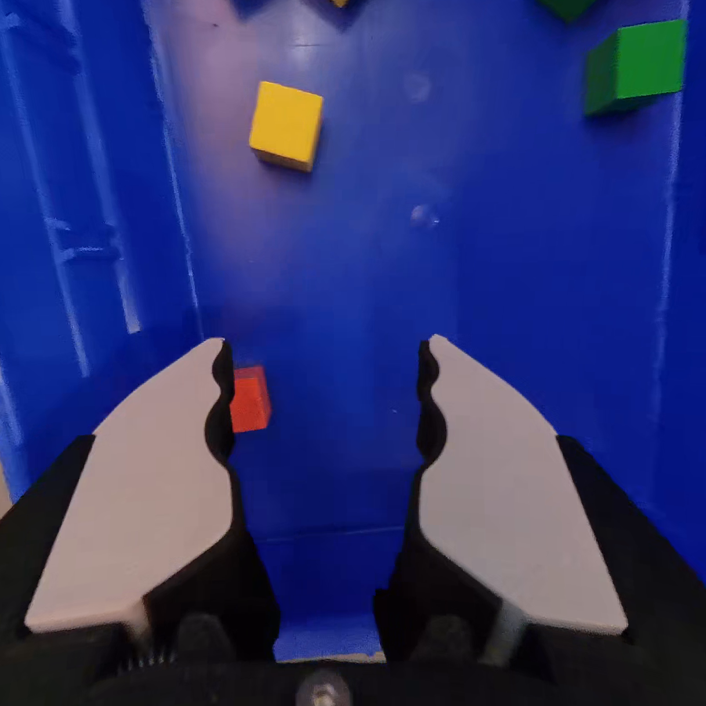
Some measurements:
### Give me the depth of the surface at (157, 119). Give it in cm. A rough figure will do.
17 centimetres

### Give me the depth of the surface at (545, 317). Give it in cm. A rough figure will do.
19 centimetres

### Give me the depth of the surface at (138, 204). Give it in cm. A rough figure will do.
15 centimetres

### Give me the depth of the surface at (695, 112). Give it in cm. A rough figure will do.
17 centimetres

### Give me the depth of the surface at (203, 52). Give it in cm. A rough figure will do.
17 centimetres

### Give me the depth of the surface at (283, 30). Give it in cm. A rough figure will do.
17 centimetres

